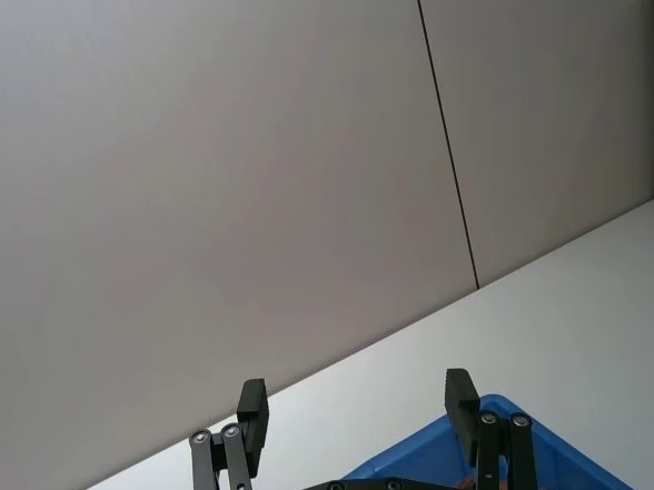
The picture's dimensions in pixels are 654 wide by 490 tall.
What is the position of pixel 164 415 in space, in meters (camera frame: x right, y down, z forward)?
(-0.199, 0.208, 0.537)

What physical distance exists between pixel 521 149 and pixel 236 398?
0.553 meters

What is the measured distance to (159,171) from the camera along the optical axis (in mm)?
486

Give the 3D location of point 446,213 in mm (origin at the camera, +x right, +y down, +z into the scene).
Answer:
(176, -46, 643)

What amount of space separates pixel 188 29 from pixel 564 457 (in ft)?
1.715

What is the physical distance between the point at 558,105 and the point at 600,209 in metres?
0.213

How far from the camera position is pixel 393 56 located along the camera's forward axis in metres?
0.564

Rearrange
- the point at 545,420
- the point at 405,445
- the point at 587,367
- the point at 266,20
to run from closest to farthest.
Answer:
the point at 405,445, the point at 545,420, the point at 587,367, the point at 266,20

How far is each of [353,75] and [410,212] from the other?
0.202 m

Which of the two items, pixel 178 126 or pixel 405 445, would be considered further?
pixel 178 126

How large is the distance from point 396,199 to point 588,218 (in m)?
0.393

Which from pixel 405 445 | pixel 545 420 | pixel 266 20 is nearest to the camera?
pixel 405 445

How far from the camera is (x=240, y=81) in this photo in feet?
1.641

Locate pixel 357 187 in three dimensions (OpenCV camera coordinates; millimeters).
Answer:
(40, -76, 580)

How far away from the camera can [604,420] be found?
1.296 ft

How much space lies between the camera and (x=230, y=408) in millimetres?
569

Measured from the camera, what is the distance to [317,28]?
52.2 cm

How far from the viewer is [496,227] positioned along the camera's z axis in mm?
684

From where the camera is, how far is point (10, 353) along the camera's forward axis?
46.3 cm

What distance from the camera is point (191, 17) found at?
470 mm

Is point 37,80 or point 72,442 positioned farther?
point 72,442

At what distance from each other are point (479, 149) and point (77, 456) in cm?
65.7

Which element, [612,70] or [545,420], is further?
[612,70]
